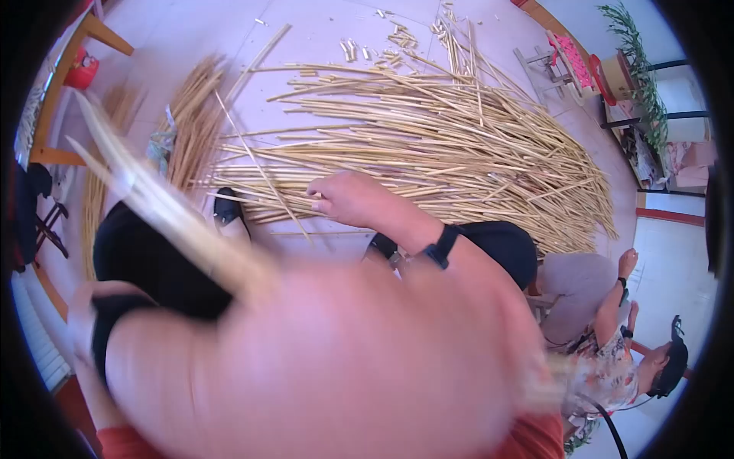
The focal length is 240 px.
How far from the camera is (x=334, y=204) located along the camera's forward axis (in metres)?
0.31

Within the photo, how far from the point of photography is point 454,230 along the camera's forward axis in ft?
0.93

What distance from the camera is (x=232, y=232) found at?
54.8cm

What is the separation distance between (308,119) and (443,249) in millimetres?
500

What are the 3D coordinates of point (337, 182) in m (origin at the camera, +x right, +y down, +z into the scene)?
(-0.039, -0.050, 0.310)

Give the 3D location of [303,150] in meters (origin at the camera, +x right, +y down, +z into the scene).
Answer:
(-0.164, -0.180, 0.583)

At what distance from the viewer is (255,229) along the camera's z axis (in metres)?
0.59

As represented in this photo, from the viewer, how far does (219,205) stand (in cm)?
53.9

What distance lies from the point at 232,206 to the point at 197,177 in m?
0.14

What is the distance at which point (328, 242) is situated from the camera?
0.64 metres

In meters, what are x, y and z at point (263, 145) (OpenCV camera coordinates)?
(-0.272, -0.197, 0.561)

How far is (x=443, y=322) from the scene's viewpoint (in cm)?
35.9

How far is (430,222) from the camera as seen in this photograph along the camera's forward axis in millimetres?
286

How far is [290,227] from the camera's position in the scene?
1.952 ft
